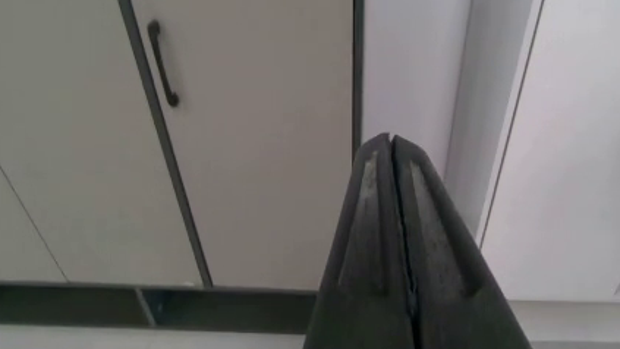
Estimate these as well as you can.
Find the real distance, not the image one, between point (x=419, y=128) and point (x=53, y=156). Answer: 68.8 centimetres
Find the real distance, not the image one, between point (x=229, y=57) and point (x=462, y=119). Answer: 47.4 centimetres
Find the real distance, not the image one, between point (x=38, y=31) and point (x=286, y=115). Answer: 32.1 centimetres
